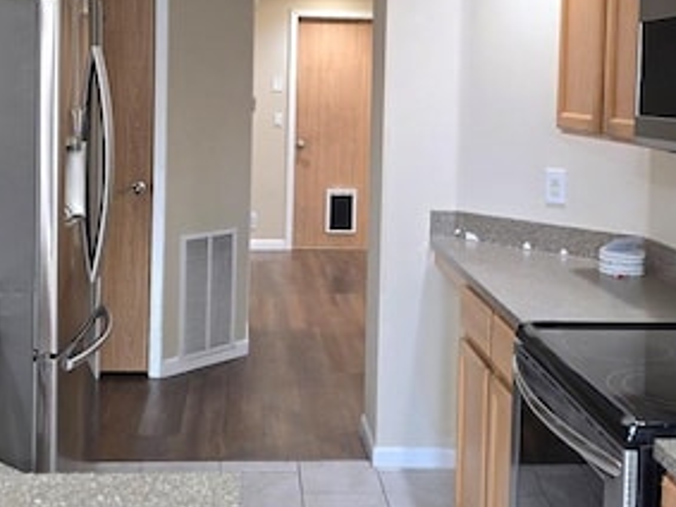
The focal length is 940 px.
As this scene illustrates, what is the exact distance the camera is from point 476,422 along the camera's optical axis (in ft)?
9.30

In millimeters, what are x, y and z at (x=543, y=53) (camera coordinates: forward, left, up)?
(3251, -721, 702)

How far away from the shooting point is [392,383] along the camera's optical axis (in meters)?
3.65

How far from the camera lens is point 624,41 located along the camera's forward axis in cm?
243

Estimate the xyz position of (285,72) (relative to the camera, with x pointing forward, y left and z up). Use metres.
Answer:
(7.84, 0.45, 1.54)

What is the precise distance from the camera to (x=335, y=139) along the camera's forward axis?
799cm

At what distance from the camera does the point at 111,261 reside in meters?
4.46

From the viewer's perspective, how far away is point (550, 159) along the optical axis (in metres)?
3.29

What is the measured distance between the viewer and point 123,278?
4484 millimetres

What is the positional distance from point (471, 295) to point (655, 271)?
0.58 meters

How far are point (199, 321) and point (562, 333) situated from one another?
282 cm

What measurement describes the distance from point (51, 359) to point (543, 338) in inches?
53.9

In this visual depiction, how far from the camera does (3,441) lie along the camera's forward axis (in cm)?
261

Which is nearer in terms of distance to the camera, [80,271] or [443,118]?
[80,271]

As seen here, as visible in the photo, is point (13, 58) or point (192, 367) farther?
point (192, 367)

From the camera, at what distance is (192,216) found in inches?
181

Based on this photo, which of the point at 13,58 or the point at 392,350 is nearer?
the point at 13,58

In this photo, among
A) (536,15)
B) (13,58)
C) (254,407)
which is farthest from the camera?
(254,407)

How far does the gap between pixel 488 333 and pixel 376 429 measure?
1.13 meters

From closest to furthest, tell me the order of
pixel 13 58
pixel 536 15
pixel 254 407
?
1. pixel 13 58
2. pixel 536 15
3. pixel 254 407

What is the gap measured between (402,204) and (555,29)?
2.76 feet

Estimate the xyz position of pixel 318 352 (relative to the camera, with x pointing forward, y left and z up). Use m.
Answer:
(5.15, 0.11, -0.52)

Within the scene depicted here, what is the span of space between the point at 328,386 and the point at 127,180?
1.37m
